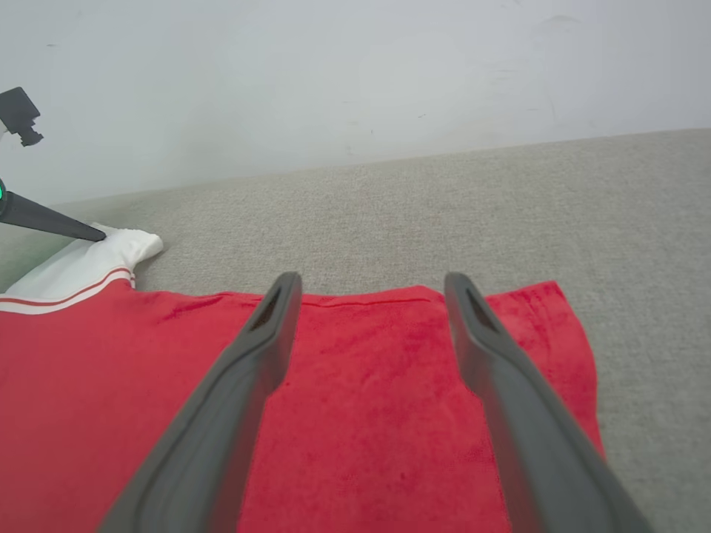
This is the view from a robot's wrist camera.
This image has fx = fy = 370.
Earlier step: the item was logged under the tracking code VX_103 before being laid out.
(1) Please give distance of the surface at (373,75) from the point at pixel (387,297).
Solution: ~0.354 metres.
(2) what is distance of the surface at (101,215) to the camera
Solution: ~0.404 metres.
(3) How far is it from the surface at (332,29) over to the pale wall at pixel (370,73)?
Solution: ~0.065 metres.
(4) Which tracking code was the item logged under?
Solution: The item was logged under the tracking code VX_103.
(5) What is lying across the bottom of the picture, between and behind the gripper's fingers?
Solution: It is a piece of red fabric that looks like a garment.
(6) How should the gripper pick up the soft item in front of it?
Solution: Pinch an edge gently and lift slowly.
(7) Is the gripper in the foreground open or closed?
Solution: It is open.
